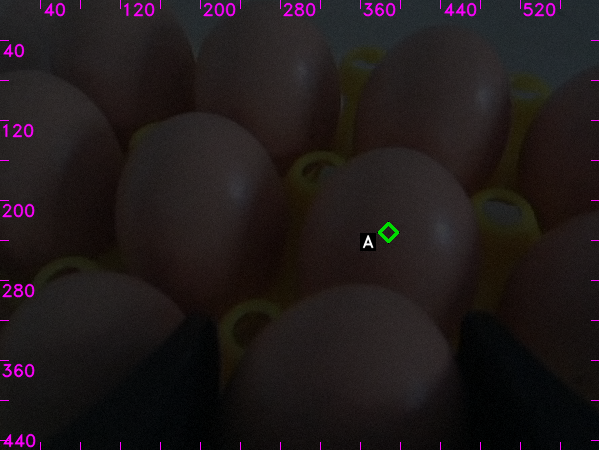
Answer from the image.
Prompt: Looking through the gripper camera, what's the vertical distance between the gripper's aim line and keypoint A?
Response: 1.6 centimeters up

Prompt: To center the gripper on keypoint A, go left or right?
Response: Right

